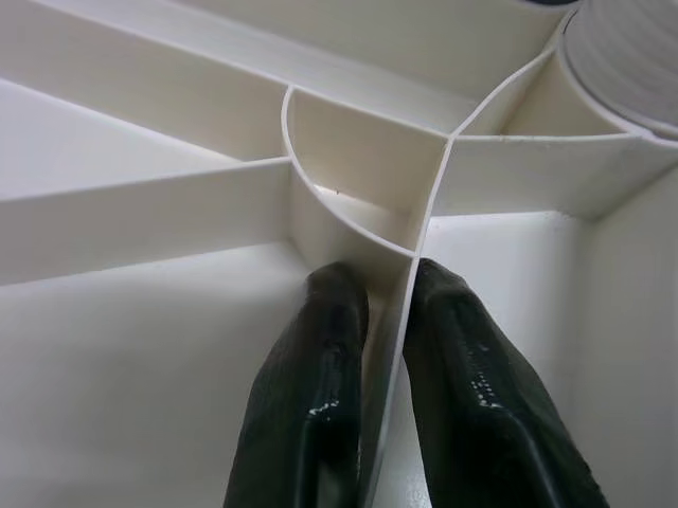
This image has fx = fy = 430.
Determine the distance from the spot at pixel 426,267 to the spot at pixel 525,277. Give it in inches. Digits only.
1.7
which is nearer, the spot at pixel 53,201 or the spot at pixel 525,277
spot at pixel 53,201
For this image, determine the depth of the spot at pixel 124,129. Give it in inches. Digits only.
5.2
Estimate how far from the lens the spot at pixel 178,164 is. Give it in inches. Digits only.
4.8
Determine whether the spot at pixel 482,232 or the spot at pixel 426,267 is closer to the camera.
spot at pixel 426,267
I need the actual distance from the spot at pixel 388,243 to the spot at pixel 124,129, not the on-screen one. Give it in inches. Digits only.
3.8
